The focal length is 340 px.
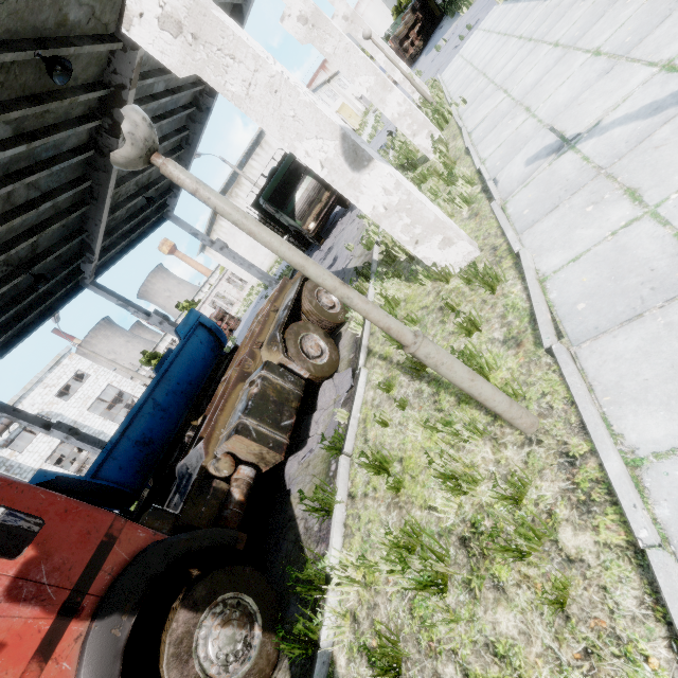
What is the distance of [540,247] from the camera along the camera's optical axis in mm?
3795

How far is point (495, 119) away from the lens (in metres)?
7.04

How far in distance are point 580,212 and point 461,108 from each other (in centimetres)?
805

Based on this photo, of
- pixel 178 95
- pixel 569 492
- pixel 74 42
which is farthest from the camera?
pixel 178 95

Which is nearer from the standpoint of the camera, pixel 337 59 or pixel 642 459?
pixel 642 459

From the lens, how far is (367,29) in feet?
35.6

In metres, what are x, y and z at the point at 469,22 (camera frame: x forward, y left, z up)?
(16.95, -6.54, 15.81)

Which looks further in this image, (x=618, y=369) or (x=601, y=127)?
(x=601, y=127)

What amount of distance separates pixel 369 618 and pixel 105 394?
3789 cm

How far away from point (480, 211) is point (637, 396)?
4.00 metres

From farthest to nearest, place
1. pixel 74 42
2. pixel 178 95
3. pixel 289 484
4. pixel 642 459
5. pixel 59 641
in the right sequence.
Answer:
pixel 178 95 > pixel 74 42 > pixel 289 484 > pixel 59 641 > pixel 642 459

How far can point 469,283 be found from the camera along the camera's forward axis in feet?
14.9

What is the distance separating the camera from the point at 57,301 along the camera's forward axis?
14.0m

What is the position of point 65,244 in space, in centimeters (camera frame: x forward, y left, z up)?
(1202, 971, 336)

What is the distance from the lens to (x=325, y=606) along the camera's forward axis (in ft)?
10.3

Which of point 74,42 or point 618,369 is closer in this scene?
point 618,369

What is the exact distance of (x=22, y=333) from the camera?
41.7 ft

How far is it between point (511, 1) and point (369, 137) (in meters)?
14.6

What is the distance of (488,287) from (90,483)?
894cm

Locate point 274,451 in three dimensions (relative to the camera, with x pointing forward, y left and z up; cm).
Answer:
(473, 90, -158)

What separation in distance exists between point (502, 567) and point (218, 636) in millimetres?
3000

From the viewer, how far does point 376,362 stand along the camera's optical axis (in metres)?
5.56

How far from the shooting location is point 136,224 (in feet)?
56.3
